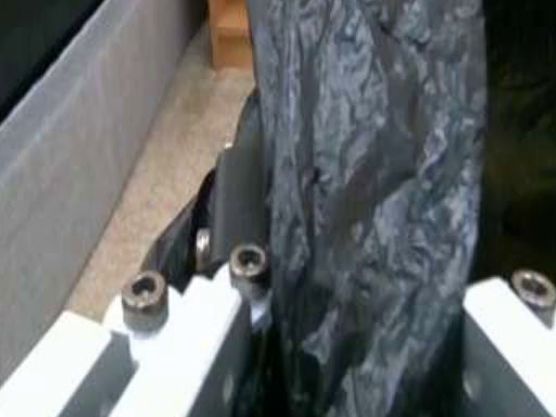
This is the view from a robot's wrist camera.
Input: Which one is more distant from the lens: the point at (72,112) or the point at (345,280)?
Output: The point at (72,112)
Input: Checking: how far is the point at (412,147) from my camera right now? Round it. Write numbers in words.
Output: Nine centimetres
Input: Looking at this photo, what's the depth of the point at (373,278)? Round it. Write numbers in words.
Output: Nine centimetres
